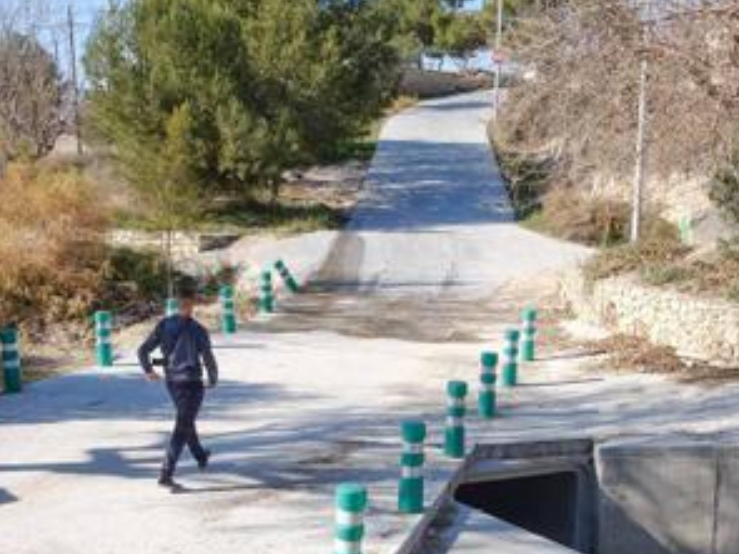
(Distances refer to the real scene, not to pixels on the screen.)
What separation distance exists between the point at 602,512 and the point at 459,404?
6.72ft

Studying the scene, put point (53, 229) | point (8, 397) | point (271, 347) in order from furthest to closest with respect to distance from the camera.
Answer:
point (53, 229) → point (271, 347) → point (8, 397)

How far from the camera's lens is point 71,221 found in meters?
22.7

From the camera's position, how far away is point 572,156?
23.5 m

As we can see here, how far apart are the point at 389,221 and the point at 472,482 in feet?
82.9

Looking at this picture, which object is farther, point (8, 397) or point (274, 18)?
point (274, 18)

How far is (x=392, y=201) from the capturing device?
39.4 metres

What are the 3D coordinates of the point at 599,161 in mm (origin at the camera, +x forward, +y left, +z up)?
(23587, -4700, 2305)

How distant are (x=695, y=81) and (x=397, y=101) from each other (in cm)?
5102

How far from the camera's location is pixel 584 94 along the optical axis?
18244 mm

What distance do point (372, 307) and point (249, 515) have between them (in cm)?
1466

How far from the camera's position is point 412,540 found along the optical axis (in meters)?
7.91

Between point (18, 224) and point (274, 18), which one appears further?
point (274, 18)

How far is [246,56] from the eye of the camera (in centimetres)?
3380

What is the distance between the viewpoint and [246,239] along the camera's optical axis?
31162 millimetres

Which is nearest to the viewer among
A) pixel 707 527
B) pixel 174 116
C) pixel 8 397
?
pixel 707 527

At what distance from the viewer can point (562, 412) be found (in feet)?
42.2

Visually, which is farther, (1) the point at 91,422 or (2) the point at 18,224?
(2) the point at 18,224

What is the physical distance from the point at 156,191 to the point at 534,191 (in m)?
12.6

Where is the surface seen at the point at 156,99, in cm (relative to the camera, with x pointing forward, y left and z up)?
(3229, 562, 467)

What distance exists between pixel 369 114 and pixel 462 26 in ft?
110

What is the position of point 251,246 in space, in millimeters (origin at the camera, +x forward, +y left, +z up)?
(29889, 2922, 698)

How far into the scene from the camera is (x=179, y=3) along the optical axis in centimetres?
3234
